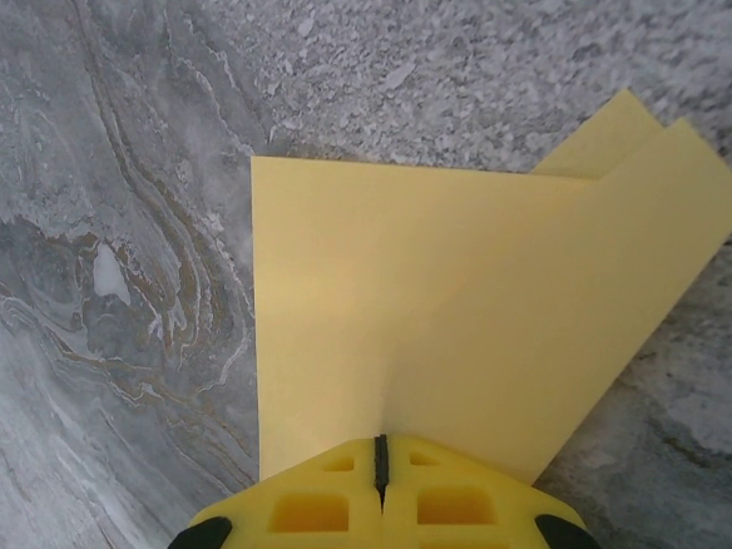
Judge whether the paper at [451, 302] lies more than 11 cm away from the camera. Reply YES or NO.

NO.

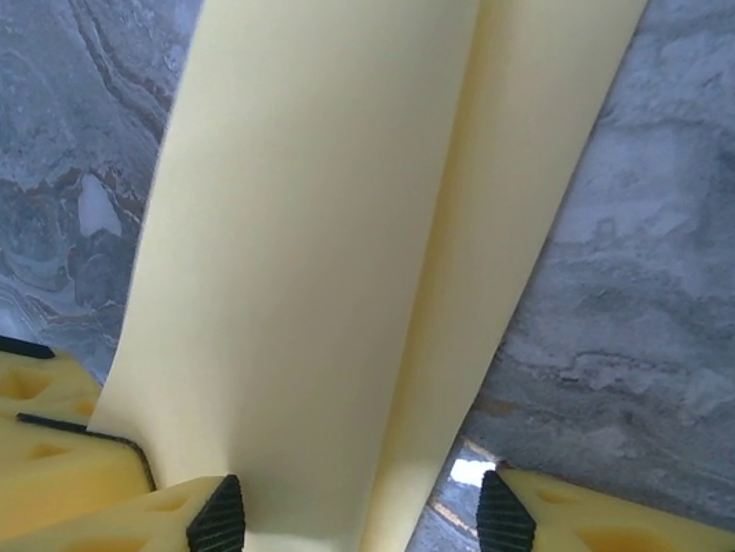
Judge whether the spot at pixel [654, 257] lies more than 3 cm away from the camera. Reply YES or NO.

YES.

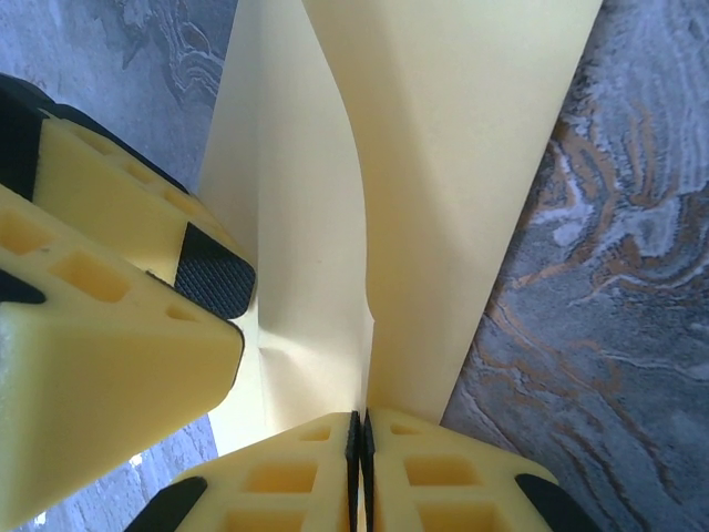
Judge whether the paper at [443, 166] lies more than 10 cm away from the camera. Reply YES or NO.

NO.

